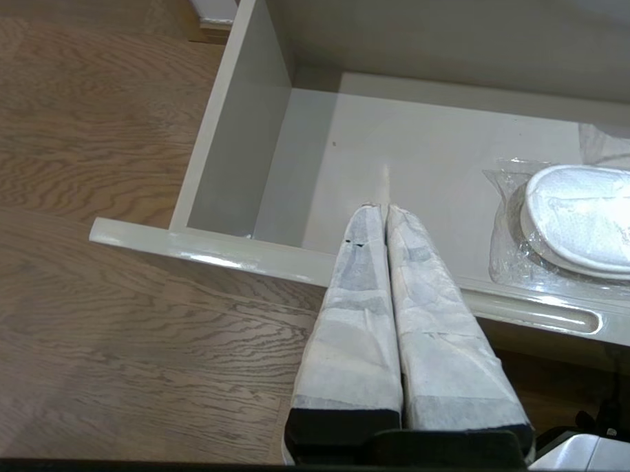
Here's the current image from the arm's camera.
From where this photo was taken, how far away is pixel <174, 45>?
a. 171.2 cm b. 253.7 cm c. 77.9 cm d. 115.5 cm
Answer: d
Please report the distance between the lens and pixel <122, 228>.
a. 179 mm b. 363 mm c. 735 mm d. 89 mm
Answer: b
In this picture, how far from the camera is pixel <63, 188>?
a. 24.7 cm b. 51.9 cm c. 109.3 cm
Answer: c
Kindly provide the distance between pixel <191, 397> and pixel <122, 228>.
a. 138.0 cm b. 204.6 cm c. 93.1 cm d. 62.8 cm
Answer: d
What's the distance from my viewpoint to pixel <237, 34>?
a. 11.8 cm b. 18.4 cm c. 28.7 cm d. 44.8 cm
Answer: d
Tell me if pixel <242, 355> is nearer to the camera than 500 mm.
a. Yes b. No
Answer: b
